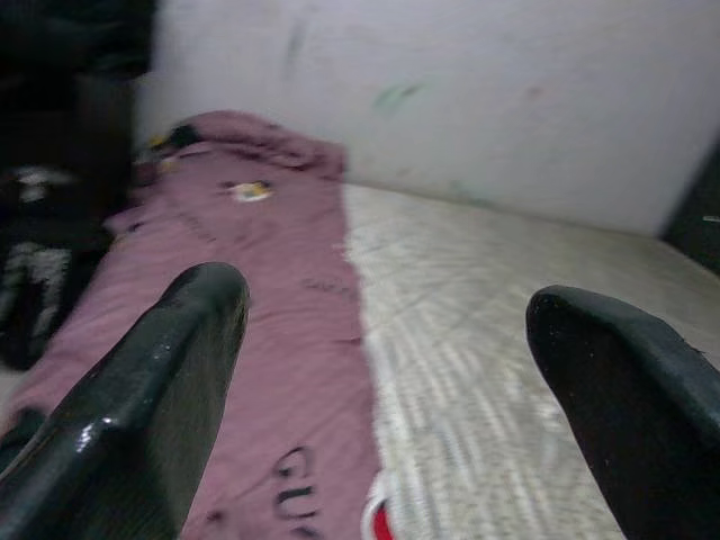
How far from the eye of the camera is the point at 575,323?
85 millimetres

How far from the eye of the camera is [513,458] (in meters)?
0.608

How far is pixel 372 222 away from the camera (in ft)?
3.875

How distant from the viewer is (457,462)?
1.898 feet

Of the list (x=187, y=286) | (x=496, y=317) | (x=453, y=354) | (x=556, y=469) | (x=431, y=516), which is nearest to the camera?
(x=187, y=286)

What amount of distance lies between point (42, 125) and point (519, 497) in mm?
1040

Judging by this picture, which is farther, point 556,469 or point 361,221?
point 361,221

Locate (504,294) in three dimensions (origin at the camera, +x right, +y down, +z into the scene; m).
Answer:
(0.311, 0.055, 1.012)

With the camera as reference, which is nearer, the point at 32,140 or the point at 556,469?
the point at 556,469

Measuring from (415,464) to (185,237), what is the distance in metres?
0.573

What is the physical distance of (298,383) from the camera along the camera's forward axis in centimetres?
60.6

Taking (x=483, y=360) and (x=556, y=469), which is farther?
(x=483, y=360)

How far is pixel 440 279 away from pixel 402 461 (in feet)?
1.638

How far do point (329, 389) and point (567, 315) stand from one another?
54.6 centimetres

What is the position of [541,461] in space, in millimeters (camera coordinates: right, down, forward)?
(239, 259, 613)

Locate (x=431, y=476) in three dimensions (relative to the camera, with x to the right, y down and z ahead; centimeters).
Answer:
(8.2, 25.1, 55.3)

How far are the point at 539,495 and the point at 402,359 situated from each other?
0.266 meters

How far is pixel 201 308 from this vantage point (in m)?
0.076

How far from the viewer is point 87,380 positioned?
2.38 inches

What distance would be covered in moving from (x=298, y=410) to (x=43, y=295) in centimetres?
70.3

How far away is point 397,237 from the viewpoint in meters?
1.133

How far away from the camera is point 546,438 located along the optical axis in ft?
2.143

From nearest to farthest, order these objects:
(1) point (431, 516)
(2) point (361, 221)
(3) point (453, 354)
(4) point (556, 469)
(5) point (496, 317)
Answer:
(1) point (431, 516)
(4) point (556, 469)
(3) point (453, 354)
(5) point (496, 317)
(2) point (361, 221)
